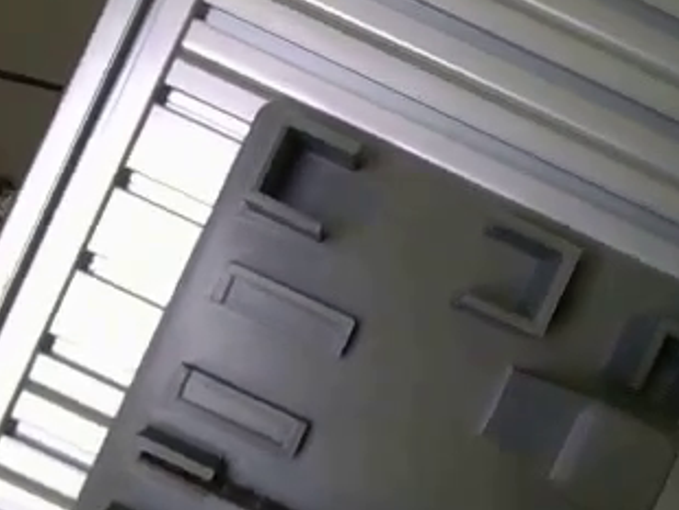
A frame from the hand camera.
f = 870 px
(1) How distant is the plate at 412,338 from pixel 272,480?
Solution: Approx. 84 mm.
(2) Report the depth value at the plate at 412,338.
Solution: Approx. 364 mm.
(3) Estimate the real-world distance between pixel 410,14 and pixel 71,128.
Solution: Approx. 154 mm.
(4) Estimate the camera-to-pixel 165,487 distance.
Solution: Approx. 357 mm.
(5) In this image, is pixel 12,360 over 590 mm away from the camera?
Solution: Nope.
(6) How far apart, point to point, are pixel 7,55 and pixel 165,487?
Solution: Approx. 981 mm.
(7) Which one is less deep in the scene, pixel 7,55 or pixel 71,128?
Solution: Pixel 71,128.
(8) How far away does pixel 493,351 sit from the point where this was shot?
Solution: Approx. 364 mm.
